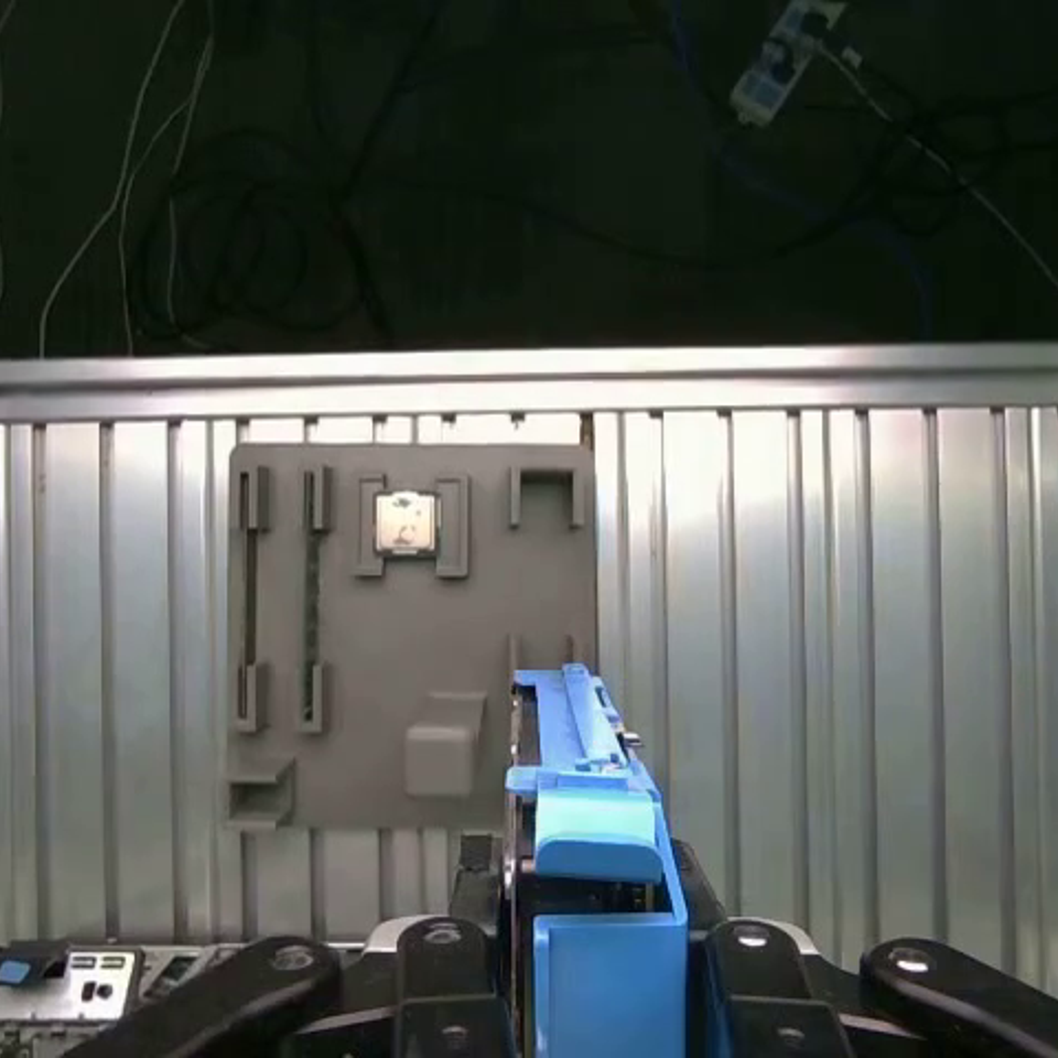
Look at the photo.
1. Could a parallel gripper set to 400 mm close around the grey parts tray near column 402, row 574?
yes
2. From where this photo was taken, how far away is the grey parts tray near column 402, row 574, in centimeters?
49 cm
